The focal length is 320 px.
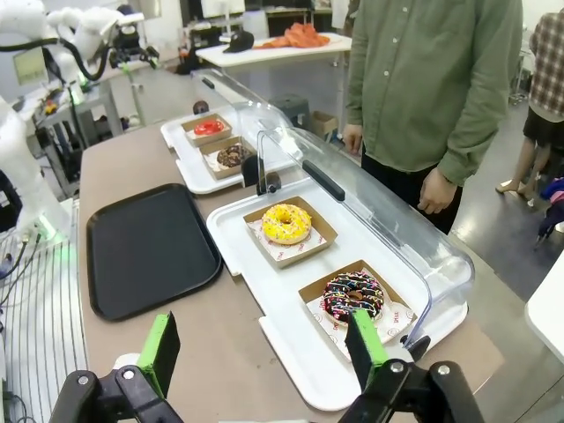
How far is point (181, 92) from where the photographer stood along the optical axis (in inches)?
115.47

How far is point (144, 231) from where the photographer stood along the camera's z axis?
0.654 m

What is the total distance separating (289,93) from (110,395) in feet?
8.925

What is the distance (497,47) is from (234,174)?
669 millimetres

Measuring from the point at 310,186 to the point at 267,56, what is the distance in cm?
122.2

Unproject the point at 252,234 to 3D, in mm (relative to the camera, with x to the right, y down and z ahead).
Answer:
(-59, 33, 622)

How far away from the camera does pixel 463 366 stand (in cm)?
39.8

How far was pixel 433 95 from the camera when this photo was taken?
0.591 m

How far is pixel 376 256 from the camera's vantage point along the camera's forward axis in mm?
567

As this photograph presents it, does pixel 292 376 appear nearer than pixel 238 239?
Yes

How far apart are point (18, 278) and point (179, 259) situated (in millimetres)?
592

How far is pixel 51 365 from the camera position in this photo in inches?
20.45

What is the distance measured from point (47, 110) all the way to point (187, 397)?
7.284 feet

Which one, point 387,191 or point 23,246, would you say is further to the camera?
point 23,246

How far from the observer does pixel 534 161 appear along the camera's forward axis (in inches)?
63.12

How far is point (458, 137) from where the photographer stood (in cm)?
57.8

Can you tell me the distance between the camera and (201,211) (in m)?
0.697

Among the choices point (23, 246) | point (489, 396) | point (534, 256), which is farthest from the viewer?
point (534, 256)

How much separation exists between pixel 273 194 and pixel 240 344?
33.8cm

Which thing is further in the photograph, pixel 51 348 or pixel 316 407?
pixel 51 348

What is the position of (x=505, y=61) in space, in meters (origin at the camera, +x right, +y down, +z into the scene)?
(0.436, -0.306, 0.461)

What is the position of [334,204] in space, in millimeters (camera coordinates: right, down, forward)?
(113, -30, 691)

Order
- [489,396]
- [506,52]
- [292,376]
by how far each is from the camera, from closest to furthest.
[292,376] < [506,52] < [489,396]
